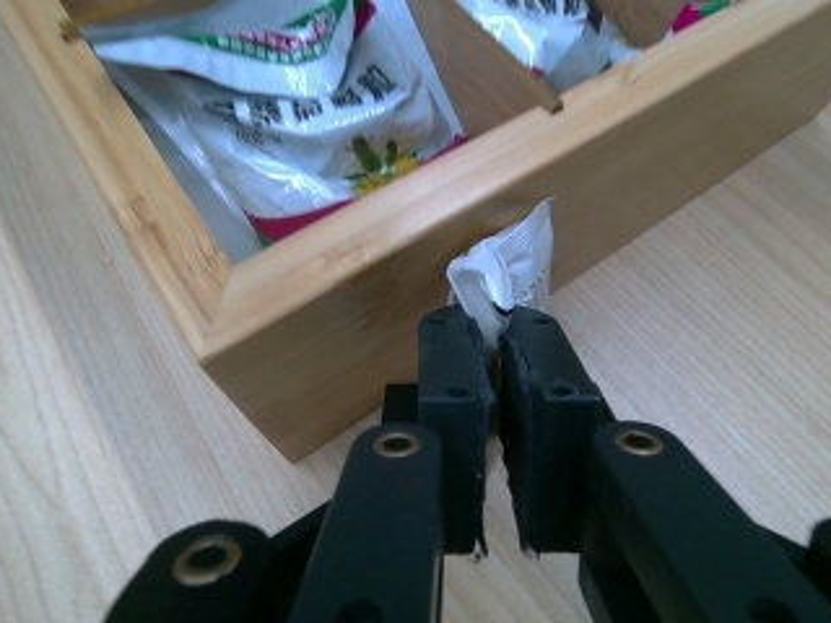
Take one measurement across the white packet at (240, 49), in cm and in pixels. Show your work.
Physical size ≈ 5.1 cm
Edge pixels: (94, 49), (349, 49)
Apparent size = 349 − 94 = 255 px
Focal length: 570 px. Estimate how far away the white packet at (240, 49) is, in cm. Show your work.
Distance = focal length × physical size ÷ apparent size = 570 × 5.1 ÷ 255 = 11.4 cm
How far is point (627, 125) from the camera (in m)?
0.114
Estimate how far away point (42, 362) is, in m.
0.160
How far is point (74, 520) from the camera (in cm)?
14.2
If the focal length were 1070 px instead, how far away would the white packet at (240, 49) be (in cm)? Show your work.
Distance = focal length × physical size ÷ apparent size = 1070 × 5.1 ÷ 255 = 21.4 cm
